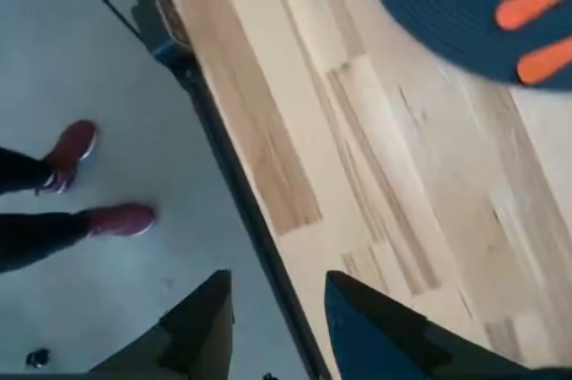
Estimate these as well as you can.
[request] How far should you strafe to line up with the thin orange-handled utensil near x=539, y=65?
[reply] Roughly 8.7 inches to the right.
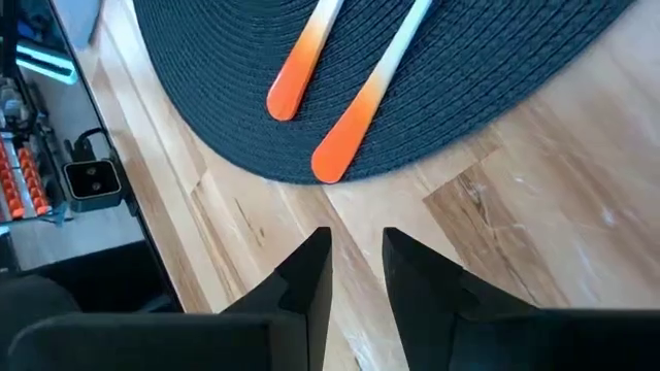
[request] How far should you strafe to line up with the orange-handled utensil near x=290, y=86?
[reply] Roughly 1.2 inches to the left.
